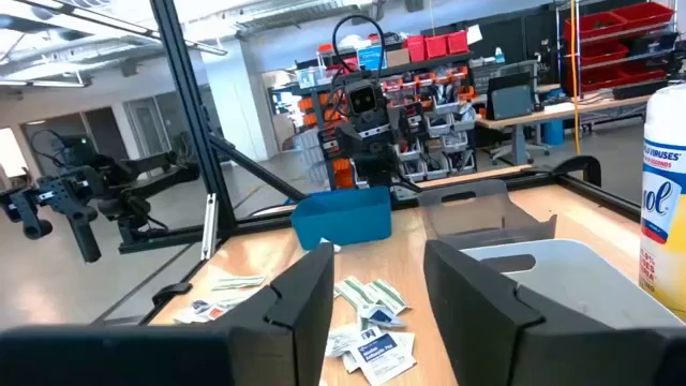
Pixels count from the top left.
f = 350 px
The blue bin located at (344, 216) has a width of seventeen centimetres.
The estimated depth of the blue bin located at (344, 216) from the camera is sixty-one centimetres.
